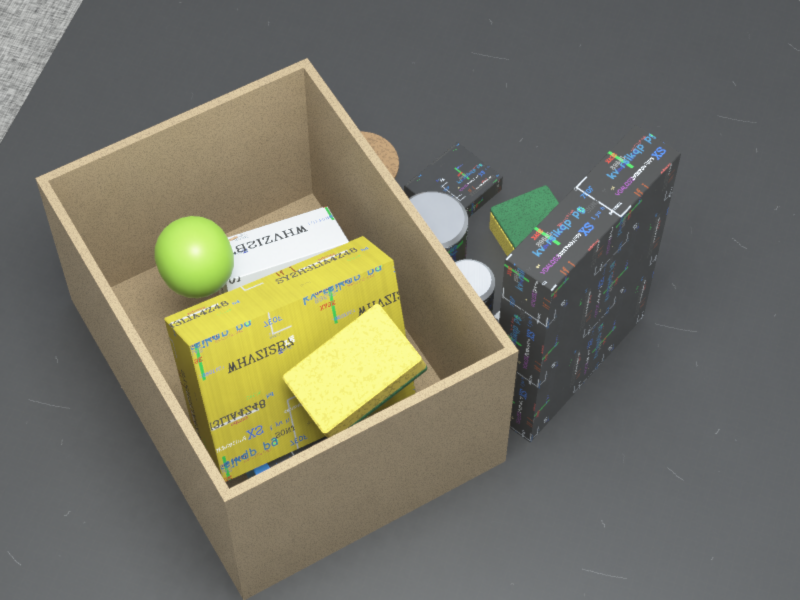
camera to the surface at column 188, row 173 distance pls 5.8 ft.
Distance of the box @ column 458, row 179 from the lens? 6.3 ft.
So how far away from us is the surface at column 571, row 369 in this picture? 5.7 ft.
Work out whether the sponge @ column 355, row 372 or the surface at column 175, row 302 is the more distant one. The surface at column 175, row 302.
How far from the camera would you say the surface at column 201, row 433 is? 5.4 ft.
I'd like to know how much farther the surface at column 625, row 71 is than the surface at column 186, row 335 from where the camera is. 1.5 ft.
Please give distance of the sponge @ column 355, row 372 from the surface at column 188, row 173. 1.1 ft.
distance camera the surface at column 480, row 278 5.6 ft.
